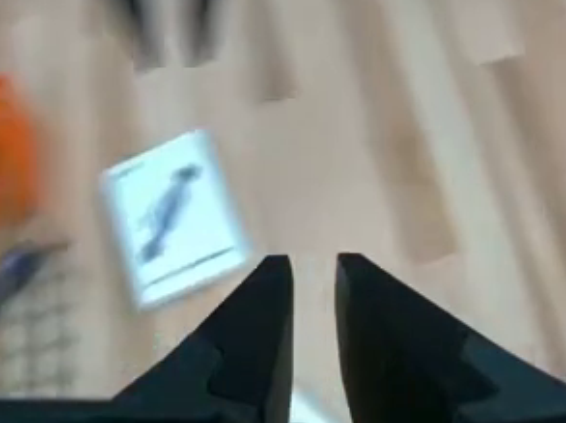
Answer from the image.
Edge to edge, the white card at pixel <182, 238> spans 8.9 cm.
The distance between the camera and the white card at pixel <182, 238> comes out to 45.9 cm.
